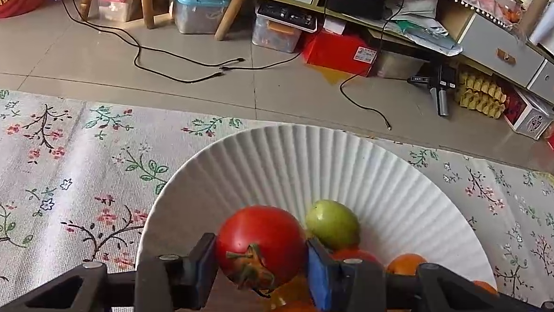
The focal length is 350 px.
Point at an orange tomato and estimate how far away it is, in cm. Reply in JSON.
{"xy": [403, 265], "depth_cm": 17.9}
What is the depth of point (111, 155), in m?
0.217
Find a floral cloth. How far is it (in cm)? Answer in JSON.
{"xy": [12, 188], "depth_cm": 18.0}
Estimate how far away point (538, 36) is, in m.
1.001
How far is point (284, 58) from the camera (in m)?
1.064
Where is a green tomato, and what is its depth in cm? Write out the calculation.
Pixel: (330, 220)
Opposite edges: (313, 205), (355, 245)
Span in pixels = √((355 - 313)² + (245 - 205)²) = 58 px
True span ≈ 3.3 cm
Distance = focal length · true span / span in pixels = 350 · 3.3 / 58 = 19.9 cm
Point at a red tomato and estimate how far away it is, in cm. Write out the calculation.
Pixel: (261, 249)
Opposite edges: (224, 272), (298, 223)
Span in pixels = √((298 - 224)² + (272 - 223)²) = 89 px
True span ≈ 3.6 cm
Distance = focal length · true span / span in pixels = 350 · 3.6 / 89 = 14.2 cm
